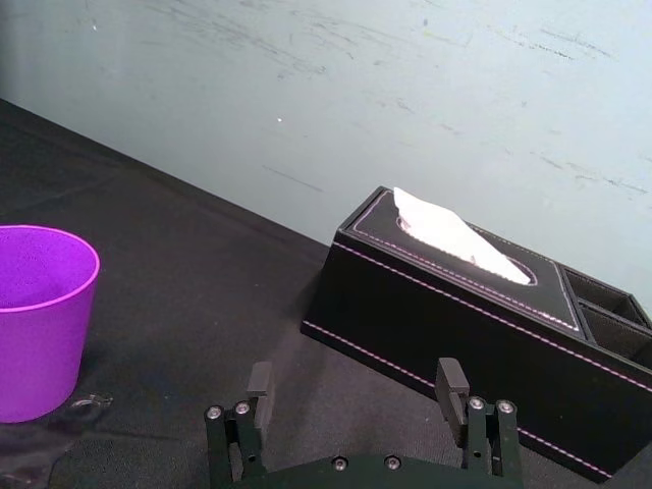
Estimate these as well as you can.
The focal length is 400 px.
distance camera pixel (121, 409)
A rough figure will do.
~22 centimeters
Checking: how far is the purple cup at pixel (37, 326) from my camera right now? A rough figure will do.
~17 centimeters
Is pixel (479, 467) or pixel (316, 141) the nearer one?
Pixel (479, 467)
how far is pixel (316, 141) from the purple cup at pixel (37, 326) in real life
A rough figure will do.
~56 centimeters
What's farther from the viewpoint: pixel (98, 414) or pixel (595, 271)?
Pixel (595, 271)
how far is it pixel (479, 467) to pixel (98, 414)
A rough figure will do.
~19 centimeters
